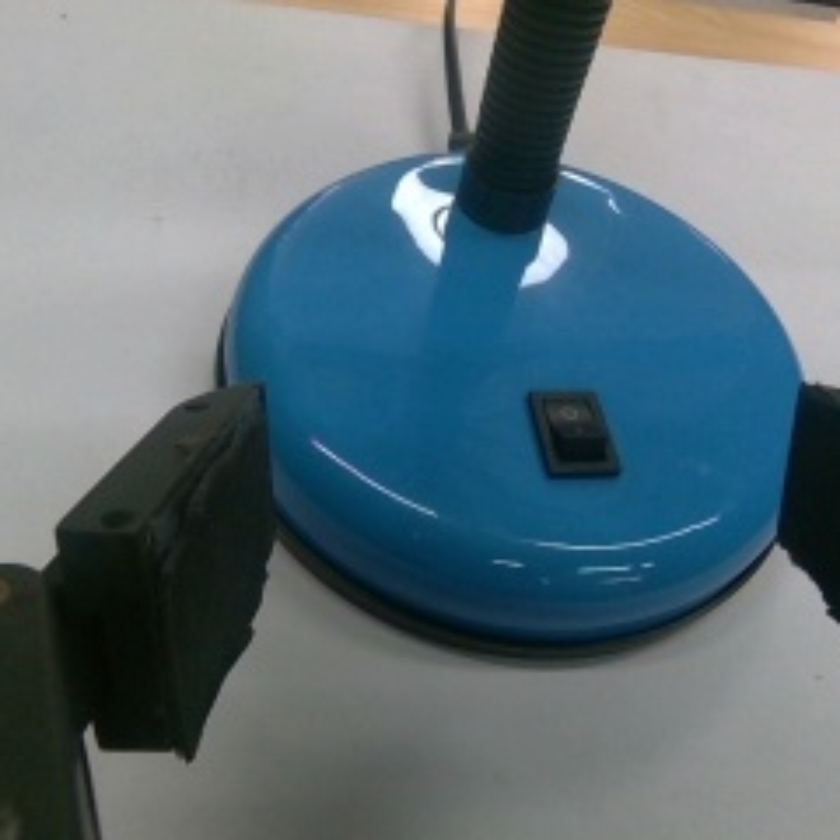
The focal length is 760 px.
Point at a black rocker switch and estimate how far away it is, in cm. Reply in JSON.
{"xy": [579, 446], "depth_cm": 14.9}
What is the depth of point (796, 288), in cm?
23.6
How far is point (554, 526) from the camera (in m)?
0.14
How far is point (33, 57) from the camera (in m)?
0.25
